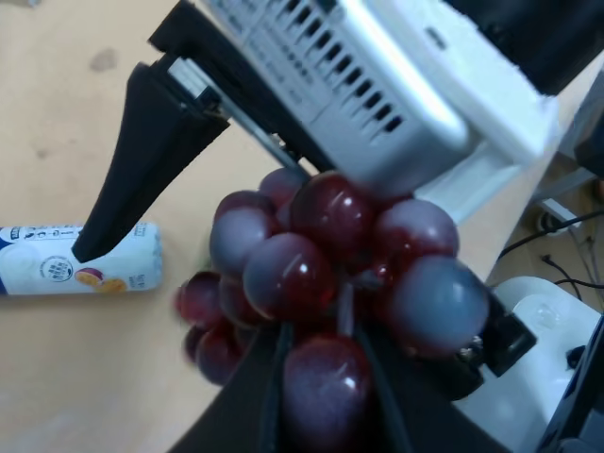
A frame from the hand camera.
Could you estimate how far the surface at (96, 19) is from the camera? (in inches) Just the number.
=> 19.3
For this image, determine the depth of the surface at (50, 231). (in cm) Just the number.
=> 40.1
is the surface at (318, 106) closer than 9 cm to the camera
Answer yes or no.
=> no
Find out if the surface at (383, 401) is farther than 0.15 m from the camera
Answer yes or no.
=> no
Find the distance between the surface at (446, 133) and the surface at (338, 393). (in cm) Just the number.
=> 5.5
